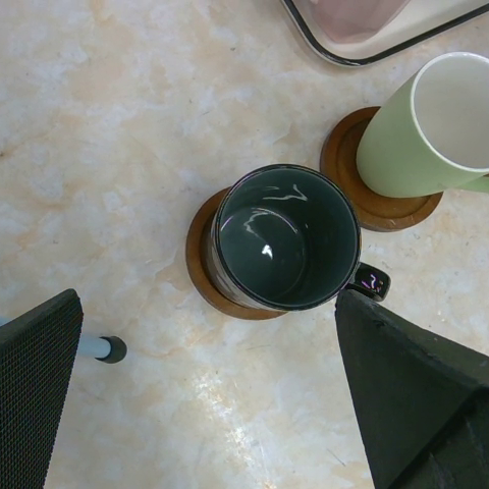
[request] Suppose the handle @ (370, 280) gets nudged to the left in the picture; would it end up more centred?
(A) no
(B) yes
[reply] (B) yes
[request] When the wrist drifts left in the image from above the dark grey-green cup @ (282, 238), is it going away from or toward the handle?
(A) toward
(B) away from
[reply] (B) away from
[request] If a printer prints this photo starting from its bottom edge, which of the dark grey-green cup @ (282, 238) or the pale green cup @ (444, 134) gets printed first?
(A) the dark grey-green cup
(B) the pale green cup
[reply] (A) the dark grey-green cup
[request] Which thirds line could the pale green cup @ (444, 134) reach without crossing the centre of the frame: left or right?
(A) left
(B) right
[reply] (B) right
